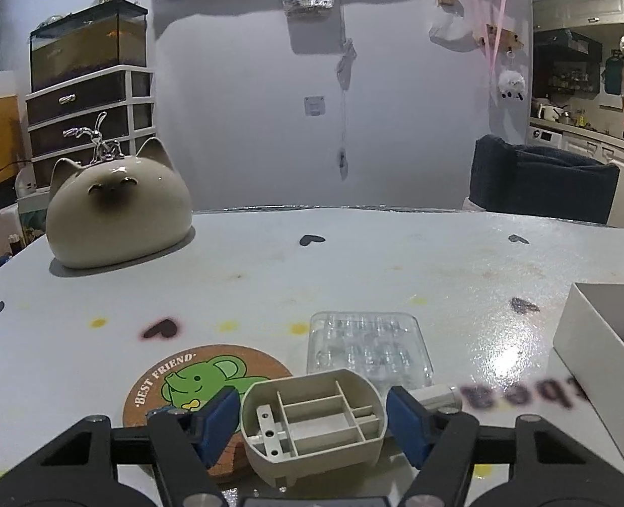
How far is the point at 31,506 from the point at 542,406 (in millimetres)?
233

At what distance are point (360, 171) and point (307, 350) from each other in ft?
2.960

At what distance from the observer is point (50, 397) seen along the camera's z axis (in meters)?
0.182

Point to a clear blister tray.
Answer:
(365, 348)

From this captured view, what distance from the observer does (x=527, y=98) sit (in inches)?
36.95

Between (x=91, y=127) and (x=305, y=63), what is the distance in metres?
0.583

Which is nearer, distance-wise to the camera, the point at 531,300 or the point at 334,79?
the point at 531,300

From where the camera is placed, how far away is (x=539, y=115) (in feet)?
7.864

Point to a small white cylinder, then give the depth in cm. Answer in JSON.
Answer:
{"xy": [438, 395], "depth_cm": 15.8}

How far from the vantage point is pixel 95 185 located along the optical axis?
32.7cm

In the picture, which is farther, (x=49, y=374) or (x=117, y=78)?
(x=117, y=78)

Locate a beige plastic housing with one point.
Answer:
(315,458)

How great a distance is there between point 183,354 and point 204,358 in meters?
0.015

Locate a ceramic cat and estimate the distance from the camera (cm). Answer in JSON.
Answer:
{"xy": [118, 212], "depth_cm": 33.9}

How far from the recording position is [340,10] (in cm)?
87.7

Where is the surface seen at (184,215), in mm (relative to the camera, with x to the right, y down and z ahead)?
(-141, -45, 400)

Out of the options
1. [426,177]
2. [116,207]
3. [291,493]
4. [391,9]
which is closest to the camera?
[291,493]

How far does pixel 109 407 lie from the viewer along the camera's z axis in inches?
7.10

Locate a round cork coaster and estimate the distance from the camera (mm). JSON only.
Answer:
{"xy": [184, 383], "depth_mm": 191}

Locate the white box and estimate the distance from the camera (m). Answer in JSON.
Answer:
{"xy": [617, 383], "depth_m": 0.147}

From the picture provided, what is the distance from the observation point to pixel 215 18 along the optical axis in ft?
2.896

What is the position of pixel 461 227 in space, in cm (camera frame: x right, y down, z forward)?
(18.5, -3.6, 44.4)

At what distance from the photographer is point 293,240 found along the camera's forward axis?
1.319ft
